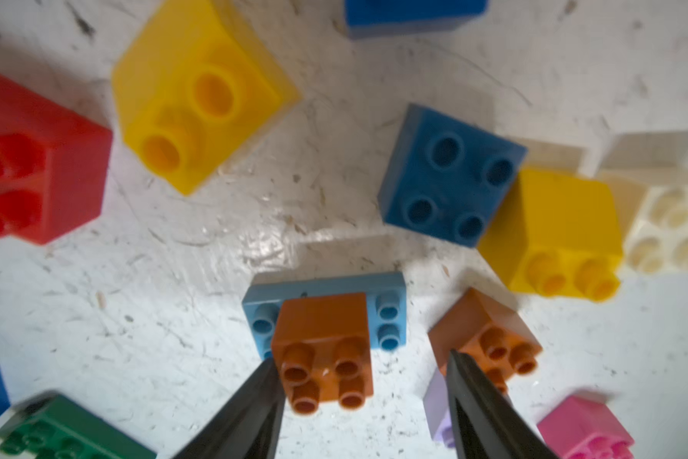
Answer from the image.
If the gripper's fingertips can go 0.9 centimetres, is the light-blue plate at pixel (x=388, y=316) close enough to reach in a straight line? (Y/N) N.
Which way should the gripper move sideways to get away from the brown square brick at pixel (x=325, y=339), left or right? right
As seen in this image, should the gripper go up or down to move away from the brown square brick at pixel (x=325, y=339)? down
